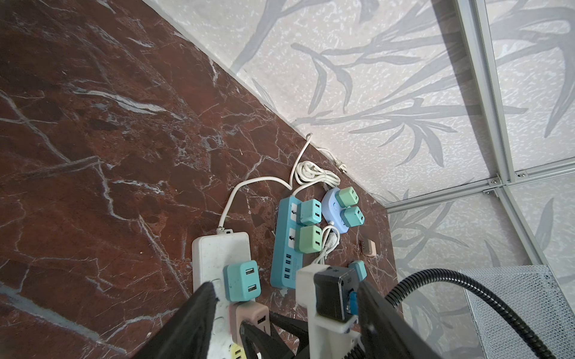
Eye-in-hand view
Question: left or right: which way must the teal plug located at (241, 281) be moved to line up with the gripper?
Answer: Right

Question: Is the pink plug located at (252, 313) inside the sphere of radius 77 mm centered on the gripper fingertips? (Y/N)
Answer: N

